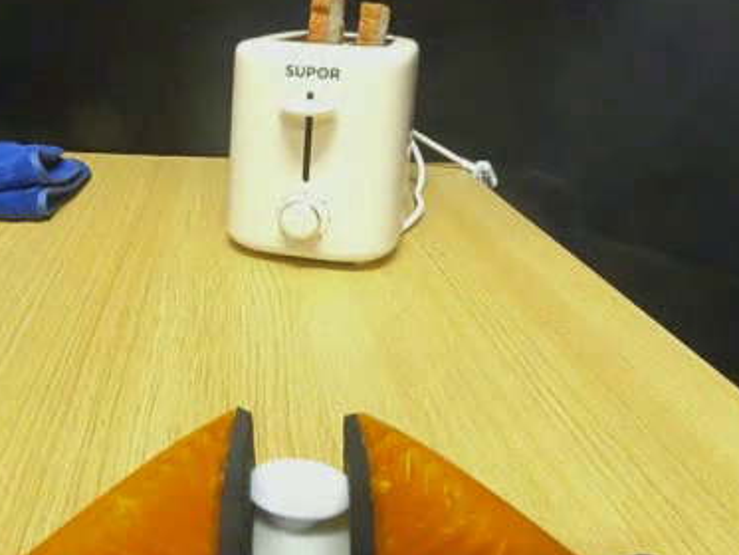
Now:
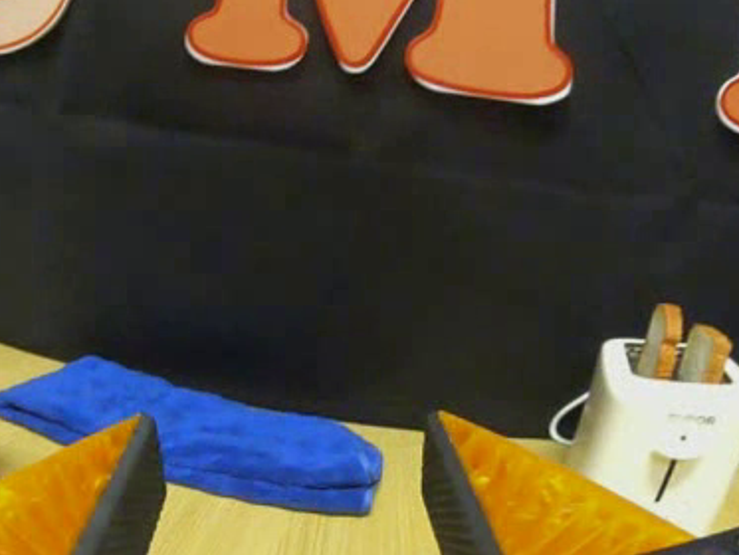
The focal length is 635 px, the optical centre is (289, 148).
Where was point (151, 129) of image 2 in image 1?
out of view
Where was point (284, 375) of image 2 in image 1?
[0, 107]
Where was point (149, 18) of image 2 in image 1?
out of view
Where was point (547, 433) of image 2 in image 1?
hidden
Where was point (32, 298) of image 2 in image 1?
out of view
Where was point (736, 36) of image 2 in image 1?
out of view
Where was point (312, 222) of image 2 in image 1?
out of view
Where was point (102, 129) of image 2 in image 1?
out of view
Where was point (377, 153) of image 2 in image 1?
out of view
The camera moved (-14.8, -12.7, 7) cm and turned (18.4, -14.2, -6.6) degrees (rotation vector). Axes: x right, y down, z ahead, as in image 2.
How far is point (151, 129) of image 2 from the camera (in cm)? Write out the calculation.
Match in image 1: out of view, so can't triangulate
Depth by eye ≈ 63.2 cm
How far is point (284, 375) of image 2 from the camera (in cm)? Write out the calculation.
Match in image 1: (0, 107)
Lens distortion: too large to triangulate
Depth by eye ≈ 62.1 cm
